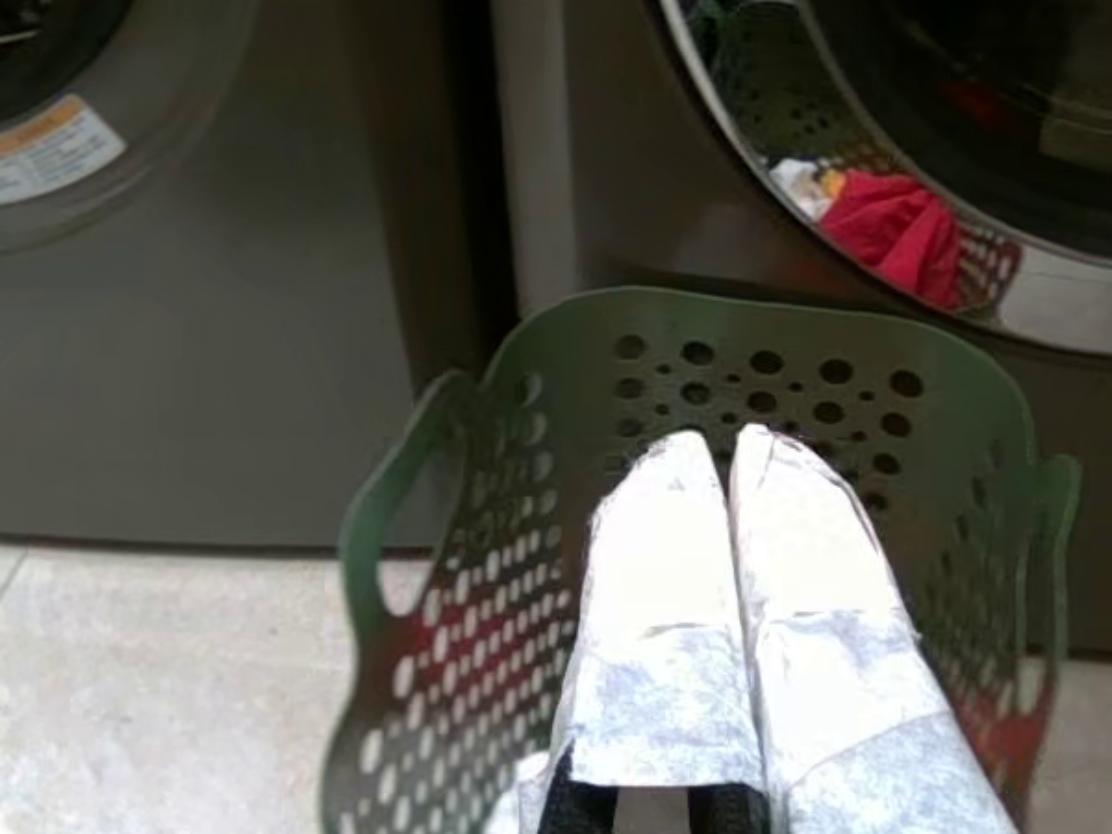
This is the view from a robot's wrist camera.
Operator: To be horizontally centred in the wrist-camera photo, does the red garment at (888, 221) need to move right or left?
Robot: Left.
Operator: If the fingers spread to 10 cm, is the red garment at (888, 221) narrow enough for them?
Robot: Yes.
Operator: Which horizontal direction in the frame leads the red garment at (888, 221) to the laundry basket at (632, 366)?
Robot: Left.
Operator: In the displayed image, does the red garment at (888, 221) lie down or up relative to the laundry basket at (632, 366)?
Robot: Up.
